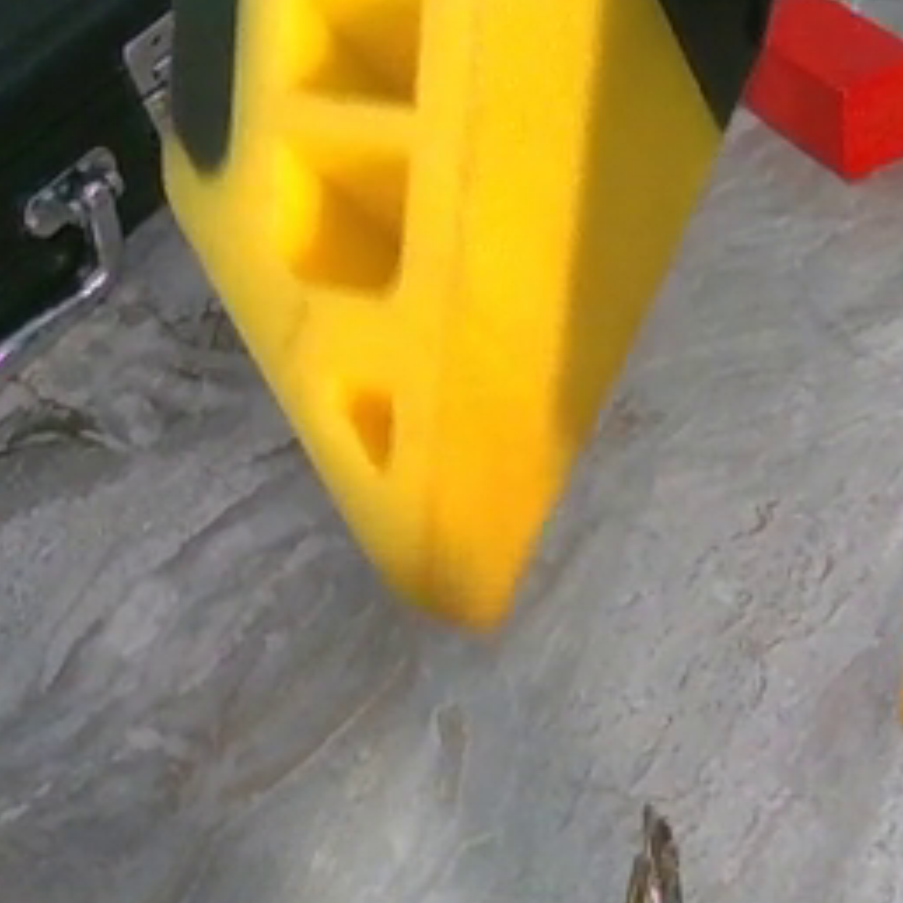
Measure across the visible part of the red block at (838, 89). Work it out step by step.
Actual size ≈ 4.0 cm
Edges: (804, 149), (876, 25)
Size in the image = √((876 − 804)² + (149 − 25)²) = 143 px
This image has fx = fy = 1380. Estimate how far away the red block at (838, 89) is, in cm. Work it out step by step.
Distance = focal length × actual size / size in the image = 1380 × 4.0 / 143 = 38.6 cm
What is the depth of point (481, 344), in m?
0.10
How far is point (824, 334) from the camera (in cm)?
35.7
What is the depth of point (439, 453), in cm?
9.6
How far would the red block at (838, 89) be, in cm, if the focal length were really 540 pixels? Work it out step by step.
Distance = focal length × actual size / size in the image = 540 × 4.0 / 143 = 15.1 cm
